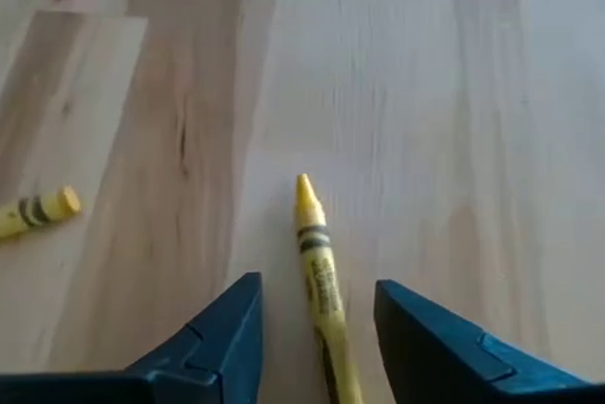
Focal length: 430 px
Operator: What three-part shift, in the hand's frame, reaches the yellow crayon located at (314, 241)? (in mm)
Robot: 4 left / 10 up / 11 forward
